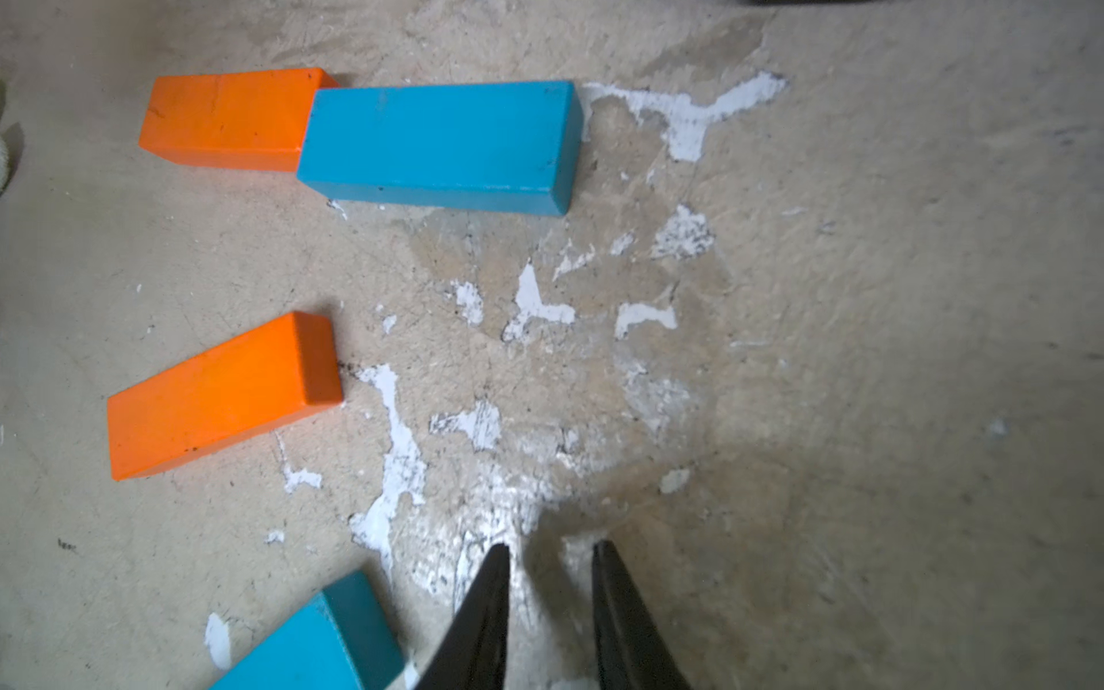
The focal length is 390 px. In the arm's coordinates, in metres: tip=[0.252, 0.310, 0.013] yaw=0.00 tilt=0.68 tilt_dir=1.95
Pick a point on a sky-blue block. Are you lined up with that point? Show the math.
Sky-blue block: at (477, 147)
Going straight down, the gripper lands at: (558, 555)
Error right in the image ≈ -0.019 m
Error up in the image ≈ 0.101 m
Image right, in the arm's axes = (cos(yaw), sin(yaw)) = (cos(0.00), sin(0.00)) = (1.000, 0.000)
Image up, in the arm's axes = (-sin(yaw), cos(yaw)) = (0.000, 1.000)
Move = error right × image right + error up × image up = -0.019 × (1.000, 0.000) + 0.101 × (0.000, 1.000) = (-0.019, 0.101) m
Target = tip + move = (0.252, 0.310) + (-0.019, 0.101) = (0.233, 0.411) m
Length of the move = √((-0.019)² + 0.101²) = 0.103 m
Lined up (within 0.02 m)? 0.103 ≥ 0.02, so no
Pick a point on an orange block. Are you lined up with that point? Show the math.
Orange block: at (259, 382)
Going straight down, the gripper lands at: (558, 555)
Error right in the image ≈ -0.093 m
Error up in the image ≈ 0.042 m
Image right, in the arm's axes = (cos(yaw), sin(yaw)) = (cos(0.00), sin(0.00)) = (1.000, 0.000)
Image up, in the arm's axes = (-sin(yaw), cos(yaw)) = (0.000, 1.000)
Move = error right × image right + error up × image up = -0.093 × (1.000, 0.000) + 0.042 × (0.000, 1.000) = (-0.093, 0.042) m
Target = tip + move = (0.252, 0.310) + (-0.093, 0.042) = (0.159, 0.352) m
Length of the move = √((-0.093)² + 0.042²) = 0.102 m
Lined up (within 0.02 m)? 0.102 ≥ 0.02, so no
